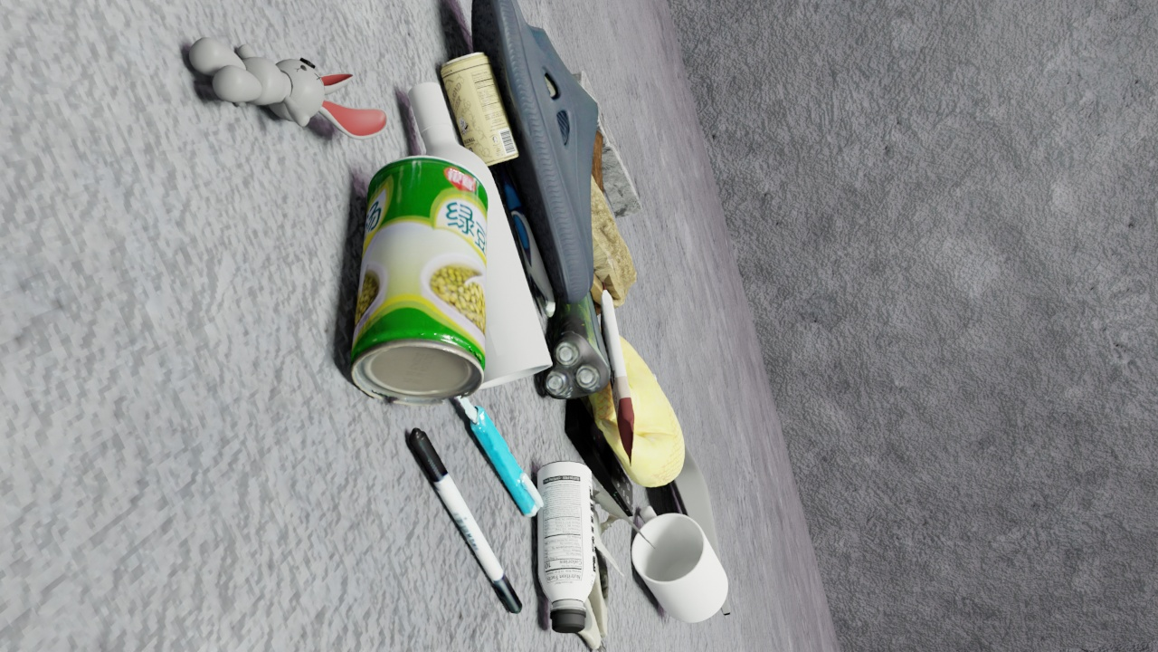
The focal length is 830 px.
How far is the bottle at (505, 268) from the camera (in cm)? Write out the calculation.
Edges: (438, 83), (511, 381)
Physical size ≈ 19.4 cm
Apparent size = √((511 - 438)² + (381 - 83)²) = 307 px
Depth = focal length × physical size / apparent size = 830 × 19.4 / 307 = 52.4 cm
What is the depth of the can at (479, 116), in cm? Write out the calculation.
Edges: (461, 57), (496, 164)
Physical size ≈ 8.5 cm
Apparent size = √((496 - 461)² + (164 - 57)²) = 113 px
Depth = focal length × physical size / apparent size = 830 × 8.5 / 113 = 62.4 cm
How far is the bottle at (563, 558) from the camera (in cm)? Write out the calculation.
Edges: (561, 461), (570, 632)
Physical size ≈ 12.1 cm
Apparent size = √((570 - 561)² + (632 - 461)²) = 171 px
Depth = focal length × physical size / apparent size = 830 × 12.1 / 171 = 58.7 cm
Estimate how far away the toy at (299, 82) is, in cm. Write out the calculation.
Edges: (187, 54), (386, 119)
Physical size ≈ 10.0 cm
Apparent size = √((386 - 187)² + (119 - 54)²) = 209 px
Depth = focal length × physical size / apparent size = 830 × 10.0 / 209 = 39.7 cm
